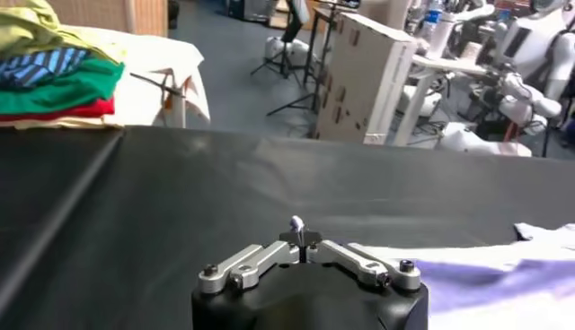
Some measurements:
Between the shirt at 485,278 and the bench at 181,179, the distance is 378 mm.
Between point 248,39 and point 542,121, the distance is 3713 mm.
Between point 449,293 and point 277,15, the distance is 5655 mm.
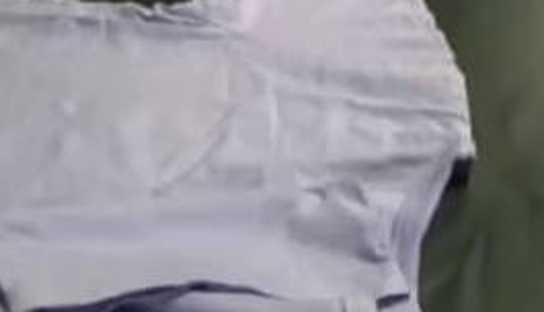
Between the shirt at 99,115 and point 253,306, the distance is 167 mm.
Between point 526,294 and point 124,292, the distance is 166 mm.
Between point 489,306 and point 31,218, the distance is 205 mm.
